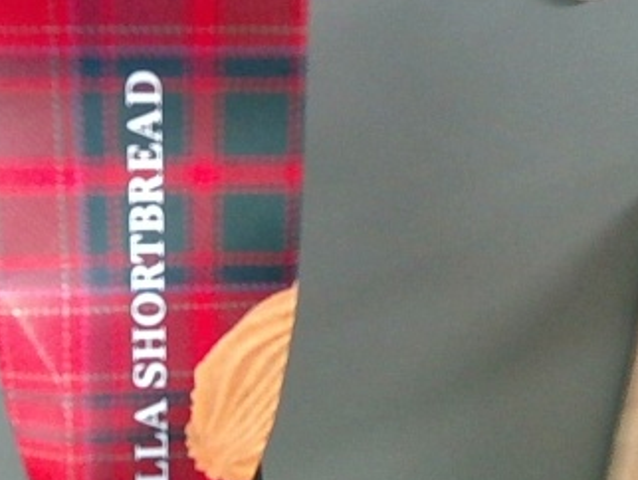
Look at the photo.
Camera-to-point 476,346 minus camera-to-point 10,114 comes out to 0.535m.
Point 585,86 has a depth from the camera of 0.564m.
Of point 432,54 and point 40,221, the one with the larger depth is point 432,54.
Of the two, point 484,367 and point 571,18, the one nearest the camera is point 571,18.
